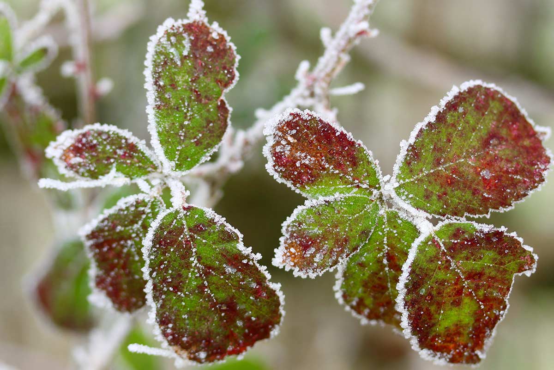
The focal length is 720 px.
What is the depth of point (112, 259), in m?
0.178
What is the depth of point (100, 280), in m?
0.180
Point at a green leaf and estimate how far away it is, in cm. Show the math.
Location: (207, 286)
Opposite edges: (165, 212), (243, 351)
Size in pixels = sqrt((243 - 165)^2 + (351 - 212)^2) = 159 px
True size: about 3.4 cm
Distance = focal length * true size / size in pixels = 720 * 3.4 / 159 = 15.4 cm
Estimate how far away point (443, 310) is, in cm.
15.7
